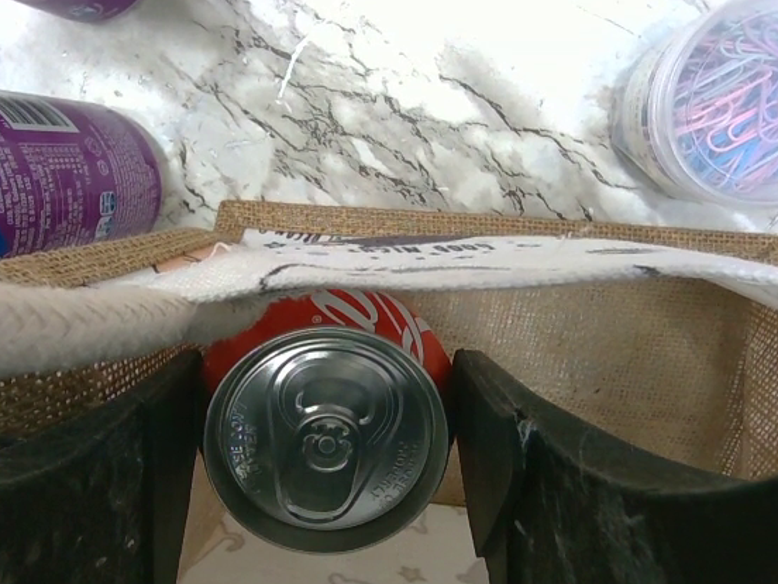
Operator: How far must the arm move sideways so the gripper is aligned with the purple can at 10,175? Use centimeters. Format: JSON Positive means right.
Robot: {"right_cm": -8.6}
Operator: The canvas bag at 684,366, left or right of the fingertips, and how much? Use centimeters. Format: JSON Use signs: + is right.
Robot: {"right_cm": 13.7}
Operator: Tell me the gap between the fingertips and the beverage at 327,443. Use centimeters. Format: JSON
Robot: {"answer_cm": 3.0}
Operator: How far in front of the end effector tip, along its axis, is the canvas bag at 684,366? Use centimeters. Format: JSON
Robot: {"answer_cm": 3.3}
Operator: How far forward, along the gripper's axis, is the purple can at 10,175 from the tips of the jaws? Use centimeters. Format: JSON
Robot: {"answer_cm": 3.9}
